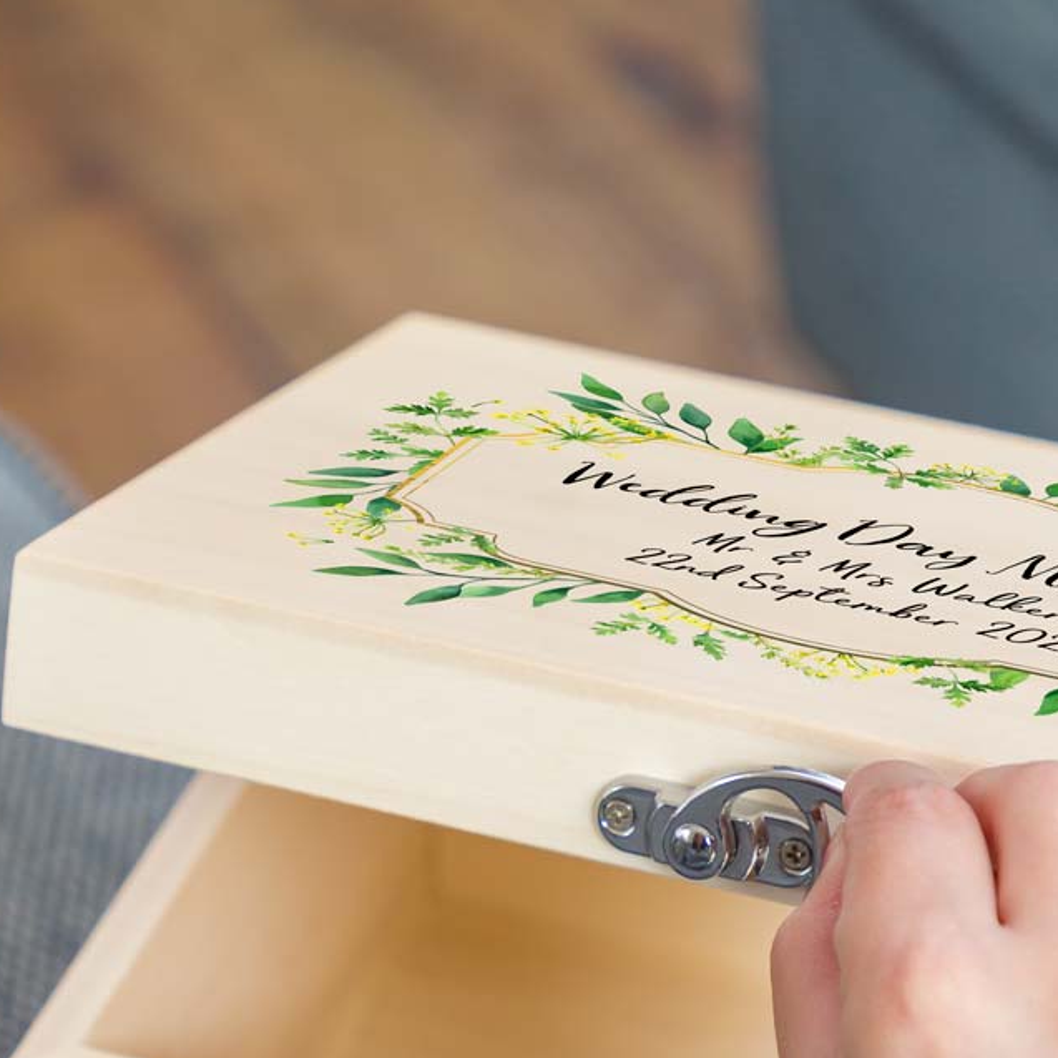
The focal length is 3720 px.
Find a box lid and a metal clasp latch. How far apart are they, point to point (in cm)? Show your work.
Box lid: at (846, 638), depth ≈ 56.4 cm
Metal clasp latch: at (728, 826), depth ≈ 55.0 cm
Difference in the image plane ≈ 3.4 cm
Depth difference = 56.4 − 55.0 = 1.4 cm
Straight-line distance = √(difference in the image plane² + depth difference²) = √(3.4² + 1.4²) = 3.7 cm
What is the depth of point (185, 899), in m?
0.629
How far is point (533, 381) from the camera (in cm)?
64.3
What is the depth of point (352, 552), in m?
0.578
